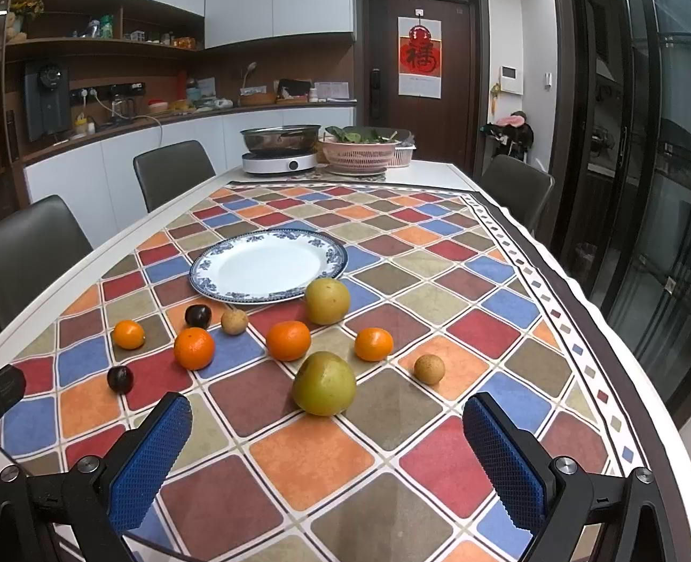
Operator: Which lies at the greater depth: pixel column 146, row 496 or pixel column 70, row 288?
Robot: pixel column 70, row 288
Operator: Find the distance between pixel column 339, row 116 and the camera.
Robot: 195.2 centimetres
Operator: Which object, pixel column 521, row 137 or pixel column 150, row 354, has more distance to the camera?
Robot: pixel column 521, row 137
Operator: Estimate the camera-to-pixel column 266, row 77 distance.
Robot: 204.8 centimetres
